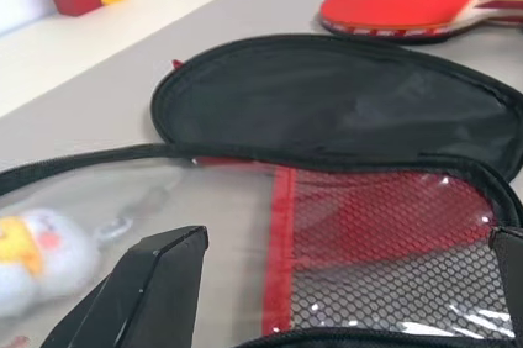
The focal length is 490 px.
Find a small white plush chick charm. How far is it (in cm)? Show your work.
Location: (3, 265)
Opposite edges: (12, 215), (24, 311)
Span in the image = sqrt((24 - 12)**2 + (311 - 215)**2) = 97 px
Real span ~ 4.3 cm
Distance from the camera = focal length * real span / span in the image = 490 * 4.3 / 97 = 21.7 cm
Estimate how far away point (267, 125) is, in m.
0.33
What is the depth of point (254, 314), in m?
0.22
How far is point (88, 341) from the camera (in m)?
0.06
